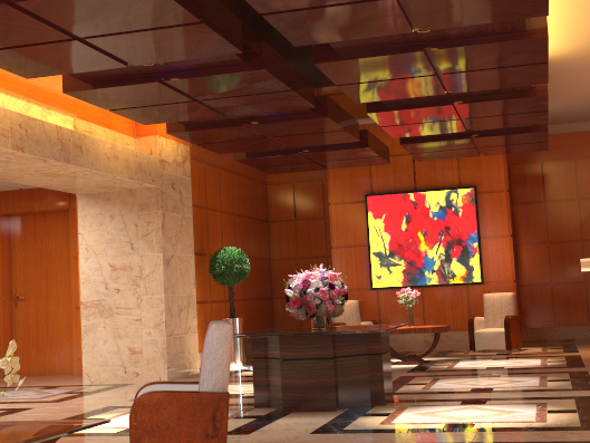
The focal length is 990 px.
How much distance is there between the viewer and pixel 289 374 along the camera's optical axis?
31.0 feet

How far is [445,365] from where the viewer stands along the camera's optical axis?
14.2 metres

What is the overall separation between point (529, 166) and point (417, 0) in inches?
497

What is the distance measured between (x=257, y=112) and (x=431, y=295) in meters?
7.19

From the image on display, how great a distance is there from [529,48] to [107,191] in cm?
706

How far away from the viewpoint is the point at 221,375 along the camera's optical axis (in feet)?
18.7

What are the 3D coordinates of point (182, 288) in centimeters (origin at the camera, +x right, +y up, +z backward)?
(-168, -99, -1468)

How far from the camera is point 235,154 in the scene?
615 inches

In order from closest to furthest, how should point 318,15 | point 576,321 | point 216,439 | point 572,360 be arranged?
point 216,439
point 318,15
point 572,360
point 576,321

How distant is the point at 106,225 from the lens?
46.7 feet

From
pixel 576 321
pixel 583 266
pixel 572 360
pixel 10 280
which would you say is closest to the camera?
pixel 572 360

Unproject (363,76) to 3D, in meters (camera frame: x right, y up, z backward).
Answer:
(0.69, 1.48, -10.07)

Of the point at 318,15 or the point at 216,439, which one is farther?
the point at 318,15

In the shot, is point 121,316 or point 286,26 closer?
point 286,26

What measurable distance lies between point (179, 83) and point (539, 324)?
11.7 metres

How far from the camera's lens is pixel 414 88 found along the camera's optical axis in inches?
427

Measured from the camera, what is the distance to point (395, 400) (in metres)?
10.1

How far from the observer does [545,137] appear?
15093 mm

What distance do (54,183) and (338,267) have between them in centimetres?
668

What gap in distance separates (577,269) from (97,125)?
1042 cm

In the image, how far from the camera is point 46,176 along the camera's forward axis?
12293 millimetres

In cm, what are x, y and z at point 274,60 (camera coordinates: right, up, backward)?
(-20, 162, -991)

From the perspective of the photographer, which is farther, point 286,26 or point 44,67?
point 44,67
